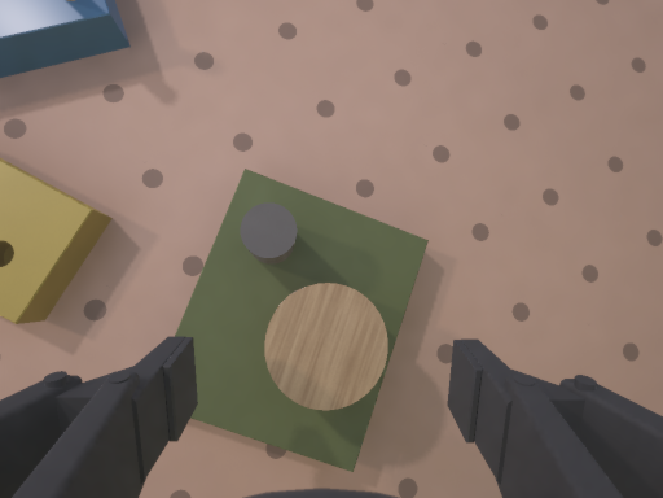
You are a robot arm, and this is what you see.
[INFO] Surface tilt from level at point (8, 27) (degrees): 1
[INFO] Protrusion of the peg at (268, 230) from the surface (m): 0.03
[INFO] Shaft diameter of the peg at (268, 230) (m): 0.02
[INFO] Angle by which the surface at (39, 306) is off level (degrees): 90
